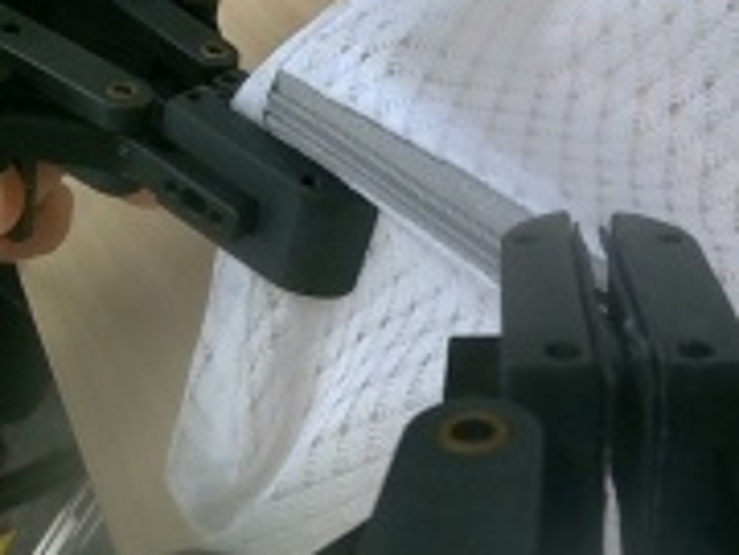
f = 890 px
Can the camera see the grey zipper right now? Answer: Yes.
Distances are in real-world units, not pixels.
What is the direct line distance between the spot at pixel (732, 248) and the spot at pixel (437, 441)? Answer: In the real scene, the spot at pixel (732, 248) and the spot at pixel (437, 441) are separated by 106 millimetres, point to point.
